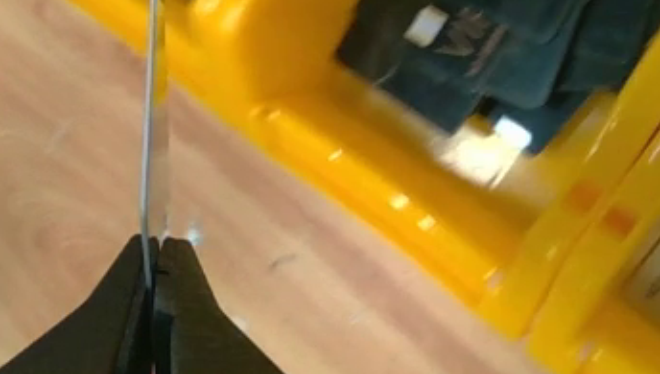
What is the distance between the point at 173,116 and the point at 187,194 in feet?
0.115

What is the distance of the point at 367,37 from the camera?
0.290 meters

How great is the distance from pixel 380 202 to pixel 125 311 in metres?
0.171

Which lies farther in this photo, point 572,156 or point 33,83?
point 33,83

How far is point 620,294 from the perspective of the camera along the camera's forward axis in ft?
0.866

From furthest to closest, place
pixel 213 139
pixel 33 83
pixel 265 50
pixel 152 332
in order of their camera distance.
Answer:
pixel 33 83
pixel 213 139
pixel 265 50
pixel 152 332

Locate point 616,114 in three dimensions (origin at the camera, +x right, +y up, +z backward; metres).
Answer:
(0.065, 0.017, -0.202)

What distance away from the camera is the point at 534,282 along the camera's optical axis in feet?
0.725

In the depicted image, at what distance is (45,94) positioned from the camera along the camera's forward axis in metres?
0.392

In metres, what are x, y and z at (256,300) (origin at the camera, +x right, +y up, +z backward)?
(-0.031, -0.046, -0.341)

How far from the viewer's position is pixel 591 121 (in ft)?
0.889

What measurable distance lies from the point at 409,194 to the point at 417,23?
60 mm

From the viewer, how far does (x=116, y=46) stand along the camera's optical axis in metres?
0.369

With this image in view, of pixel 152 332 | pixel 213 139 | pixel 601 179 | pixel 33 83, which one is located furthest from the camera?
pixel 33 83

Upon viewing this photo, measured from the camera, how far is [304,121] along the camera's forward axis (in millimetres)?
278

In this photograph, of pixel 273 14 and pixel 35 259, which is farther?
pixel 35 259

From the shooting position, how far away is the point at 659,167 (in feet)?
0.647

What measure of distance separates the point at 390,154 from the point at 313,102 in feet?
0.107

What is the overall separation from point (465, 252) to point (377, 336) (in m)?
0.076

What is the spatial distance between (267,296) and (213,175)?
0.181 feet

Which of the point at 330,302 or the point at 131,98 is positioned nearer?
the point at 330,302

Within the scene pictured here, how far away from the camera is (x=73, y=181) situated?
1.267 ft

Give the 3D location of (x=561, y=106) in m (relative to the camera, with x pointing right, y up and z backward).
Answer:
(0.070, 0.025, -0.270)
